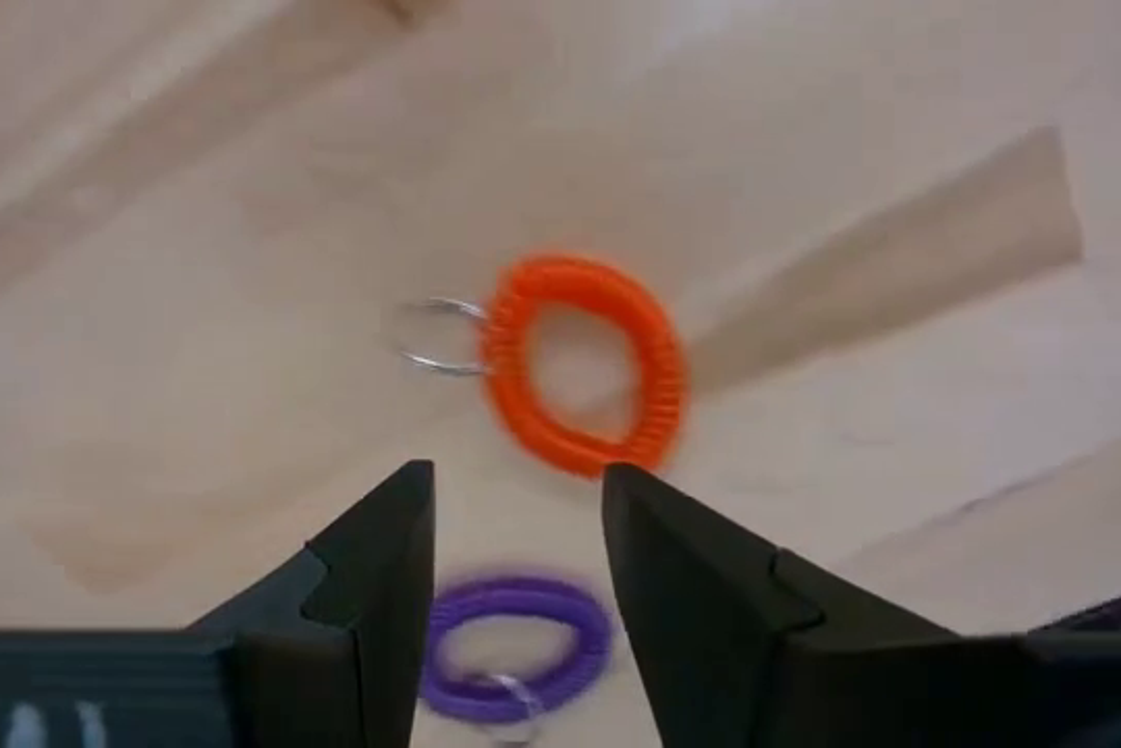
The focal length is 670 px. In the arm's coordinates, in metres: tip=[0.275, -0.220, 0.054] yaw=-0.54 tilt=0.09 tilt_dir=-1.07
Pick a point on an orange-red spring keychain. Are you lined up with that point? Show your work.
Orange-red spring keychain: pixel (553, 279)
Spot straight below the gripper: (494, 372)
Error right in the image ~ 0.014 m
Error up in the image ~ 0.022 m
Image right, in the arm's axes = (cos(yaw), sin(yaw)) = (cos(-0.54), sin(-0.54)) = (0.858, -0.514)
Image up, in the arm's axes = (-sin(yaw), cos(yaw)) = (0.514, 0.858)
Move = error right * image right + error up * image up = 0.014 * (0.858, -0.514) + 0.022 * (0.514, 0.858) = (0.023, 0.012) m
New position = tip + move = (0.275, -0.220) + (0.023, 0.012) = (0.298, -0.208) m
Distance to move = sqrt(0.023**2 + 0.012**2) = 0.026 m
Lined up (within 0.02 m)? 0.026 >= 0.02, so no
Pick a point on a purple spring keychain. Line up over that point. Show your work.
Purple spring keychain: pixel (470, 699)
Spot straight below the gripper: (494, 372)
Error right in the image ~ -0.006 m
Error up in the image ~ -0.107 m
Image right, in the arm's axes = (cos(yaw), sin(yaw)) = (cos(-0.54), sin(-0.54)) = (0.858, -0.514)
Image up, in the arm's axes = (-sin(yaw), cos(yaw)) = (0.514, 0.858)
Move = error right * image right + error up * image up = -0.006 * (0.858, -0.514) + (-0.107) * (0.514, 0.858) = (-0.060, -0.089) m
New position = tip + move = (0.275, -0.220) + (-0.060, -0.089) = (0.215, -0.309) m
Distance to move = sqrt((-0.060)**2 + (-0.089)**2) = 0.107 m
Lined up before moving (within 0.02 m)? 0.107 >= 0.02, so no
